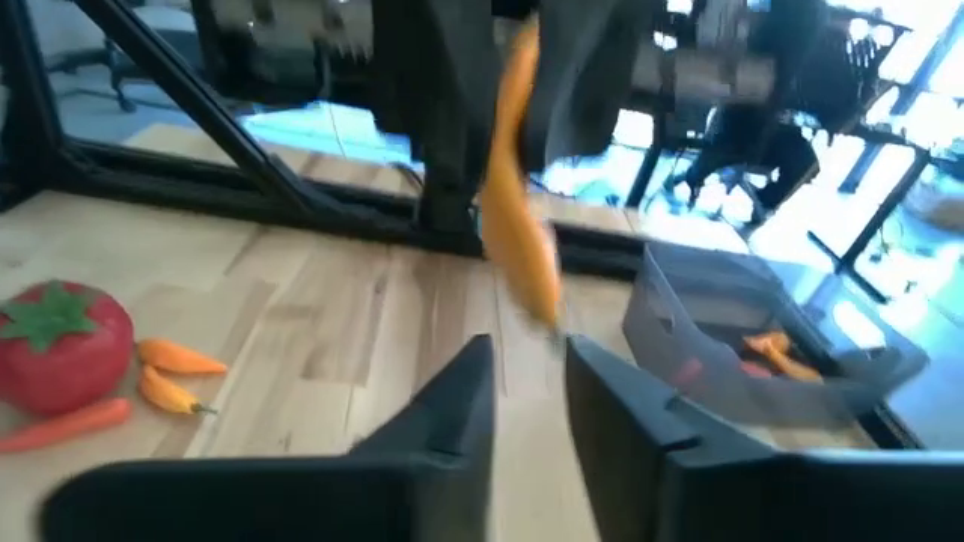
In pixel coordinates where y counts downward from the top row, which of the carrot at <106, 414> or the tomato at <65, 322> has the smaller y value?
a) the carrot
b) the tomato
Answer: b) the tomato
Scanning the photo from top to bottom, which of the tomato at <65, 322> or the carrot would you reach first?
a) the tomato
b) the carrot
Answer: a) the tomato
